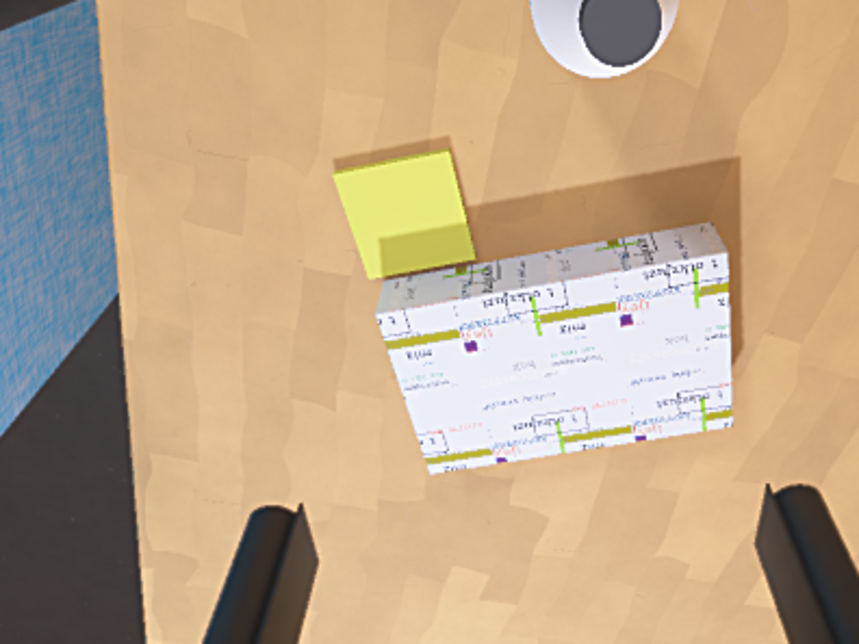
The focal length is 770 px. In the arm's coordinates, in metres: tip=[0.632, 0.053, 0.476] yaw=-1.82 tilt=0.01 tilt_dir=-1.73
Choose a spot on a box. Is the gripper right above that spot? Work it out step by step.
Box: pixel (565, 348)
Where the gripper would land: (507, 42)
Error right in the picture ~ 0.029 m
Error up in the picture ~ -0.186 m
Picture right, in the arm's axes = (cos(yaw), sin(yaw)) = (cos(-1.82), sin(-1.82)) = (-0.247, -0.969)
Picture up, in the arm's axes = (-sin(yaw), cos(yaw)) = (0.969, -0.247)
Move = error right * picture right + error up * picture up = 0.029 * (-0.247, -0.969) + (-0.186) * (0.969, -0.247) = (-0.187, 0.018) m
Goal = tip + move = (0.632, 0.053) + (-0.187, 0.018) = (0.445, 0.071) m
Length of the move = sqrt((-0.187)**2 + 0.018**2) = 0.188 m
Lined up (within 0.02 m)? 0.188 >= 0.02, so no
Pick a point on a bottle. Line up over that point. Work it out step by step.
Bottle: pixel (604, 16)
Where the gripper would land: (507, 42)
Error right in the picture ~ 0.035 m
Error up in the picture ~ 0.043 m
Picture right, in the arm's axes = (cos(yaw), sin(yaw)) = (cos(-1.82), sin(-1.82)) = (-0.247, -0.969)
Picture up, in the arm's axes = (-sin(yaw), cos(yaw)) = (0.969, -0.247)
Move = error right * picture right + error up * picture up = 0.035 * (-0.247, -0.969) + 0.043 * (0.969, -0.247) = (0.033, -0.045) m
Goal = tip + move = (0.632, 0.053) + (0.033, -0.045) = (0.665, 0.008) m
Length of the move = sqrt(0.033**2 + (-0.045)**2) = 0.056 m
Lined up already (within 0.02 m)? 0.056 >= 0.02, so no
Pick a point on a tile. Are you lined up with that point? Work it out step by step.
Tile: pixel (406, 213)
Where the gripper would land: (507, 42)
Error right in the picture ~ -0.072 m
Error up in the picture ~ -0.100 m
Picture right, in the arm's axes = (cos(yaw), sin(yaw)) = (cos(-1.82), sin(-1.82)) = (-0.247, -0.969)
Picture up, in the arm's axes = (-sin(yaw), cos(yaw)) = (0.969, -0.247)
Move = error right * picture right + error up * picture up = -0.072 * (-0.247, -0.969) + (-0.100) * (0.969, -0.247) = (-0.079, 0.094) m
Goal = tip + move = (0.632, 0.053) + (-0.079, 0.094) = (0.553, 0.147) m
Length of the move = sqrt((-0.079)**2 + 0.094**2) = 0.123 m
Lined up (within 0.02 m)? 0.123 >= 0.02, so no
